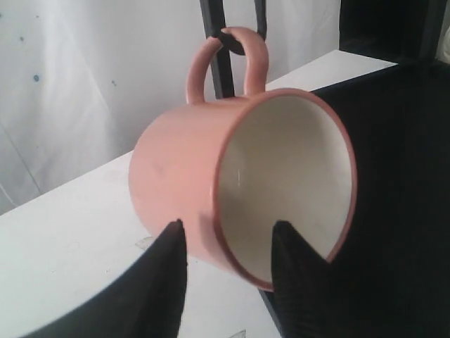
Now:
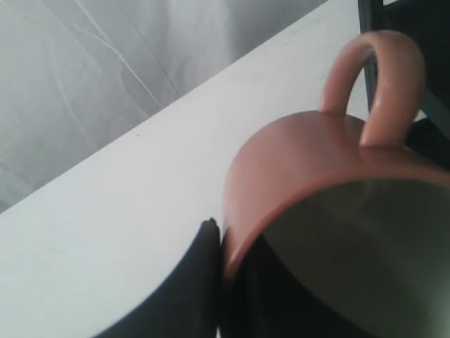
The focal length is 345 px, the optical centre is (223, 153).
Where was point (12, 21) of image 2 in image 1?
out of view
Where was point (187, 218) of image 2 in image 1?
out of view
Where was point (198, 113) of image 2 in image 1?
[58, 215]
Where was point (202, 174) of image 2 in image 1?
[49, 292]
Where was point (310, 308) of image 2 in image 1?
on the gripper
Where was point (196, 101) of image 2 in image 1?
[58, 202]
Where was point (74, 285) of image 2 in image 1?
out of view
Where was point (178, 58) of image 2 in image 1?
[45, 153]
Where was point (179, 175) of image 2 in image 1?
[17, 295]
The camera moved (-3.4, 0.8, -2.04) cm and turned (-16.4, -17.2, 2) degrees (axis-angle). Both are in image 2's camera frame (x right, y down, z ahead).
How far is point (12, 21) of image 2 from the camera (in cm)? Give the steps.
In image 1: out of view, so can't triangulate
Depth by eye ≈ 53.0 cm
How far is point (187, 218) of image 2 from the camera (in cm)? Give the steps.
In image 1: out of view, so can't triangulate
Depth by eye ≈ 45.2 cm
